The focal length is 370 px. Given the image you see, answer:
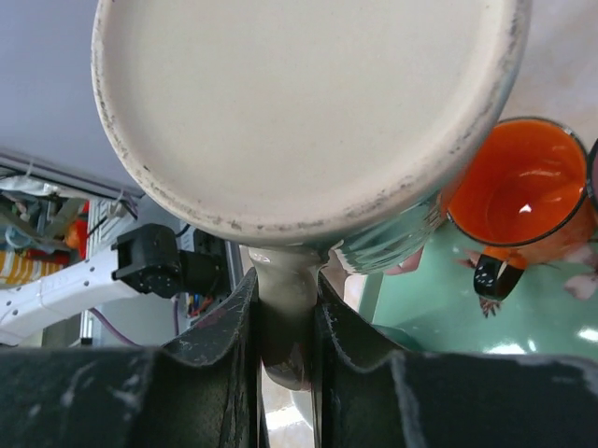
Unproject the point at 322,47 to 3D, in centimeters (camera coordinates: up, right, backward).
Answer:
(4.2, 0.6, -8.4)

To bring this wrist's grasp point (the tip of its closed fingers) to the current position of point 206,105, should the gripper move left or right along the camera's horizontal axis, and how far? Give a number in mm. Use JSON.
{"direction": "left", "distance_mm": 18}

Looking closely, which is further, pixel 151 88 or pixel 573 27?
pixel 573 27

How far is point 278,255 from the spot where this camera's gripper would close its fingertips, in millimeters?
52

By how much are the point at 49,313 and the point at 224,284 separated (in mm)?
234

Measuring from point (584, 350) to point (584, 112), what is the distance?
0.186 m

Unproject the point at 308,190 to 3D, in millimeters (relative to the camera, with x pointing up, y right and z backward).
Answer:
(8, 2, -81)

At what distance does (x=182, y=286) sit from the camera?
1.695 ft

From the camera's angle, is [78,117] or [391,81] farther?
[78,117]

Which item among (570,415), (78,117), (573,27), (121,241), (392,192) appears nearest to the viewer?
(570,415)

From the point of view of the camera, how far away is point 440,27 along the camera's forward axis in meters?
0.079

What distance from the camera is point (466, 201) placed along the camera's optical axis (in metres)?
0.280

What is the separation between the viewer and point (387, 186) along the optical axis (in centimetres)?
7.7

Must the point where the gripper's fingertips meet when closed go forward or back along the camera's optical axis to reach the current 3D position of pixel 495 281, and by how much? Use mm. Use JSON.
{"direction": "forward", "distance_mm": 91}

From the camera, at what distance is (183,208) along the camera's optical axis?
8.4 centimetres

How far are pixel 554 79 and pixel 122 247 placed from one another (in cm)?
51.0

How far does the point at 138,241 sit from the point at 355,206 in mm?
462

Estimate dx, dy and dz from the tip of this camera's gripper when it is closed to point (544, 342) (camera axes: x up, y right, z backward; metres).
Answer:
(-0.067, 0.189, -0.125)

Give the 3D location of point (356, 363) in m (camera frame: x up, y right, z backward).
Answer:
(-0.023, 0.010, -0.062)

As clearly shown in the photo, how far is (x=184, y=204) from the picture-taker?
84 mm

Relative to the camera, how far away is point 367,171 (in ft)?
0.259

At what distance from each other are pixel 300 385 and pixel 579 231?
0.734ft

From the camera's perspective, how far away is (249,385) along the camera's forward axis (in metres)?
0.102

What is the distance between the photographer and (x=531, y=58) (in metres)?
0.330

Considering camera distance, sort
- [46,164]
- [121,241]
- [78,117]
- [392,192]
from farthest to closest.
[46,164] → [78,117] → [121,241] → [392,192]
